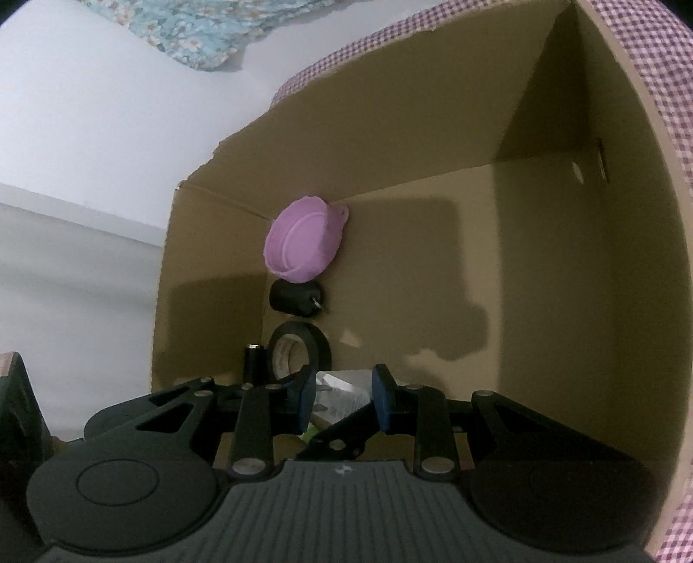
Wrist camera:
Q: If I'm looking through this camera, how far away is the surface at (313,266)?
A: 0.234 metres.
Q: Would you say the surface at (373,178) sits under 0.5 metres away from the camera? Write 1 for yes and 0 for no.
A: 1
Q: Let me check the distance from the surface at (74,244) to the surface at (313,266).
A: 0.963 metres.
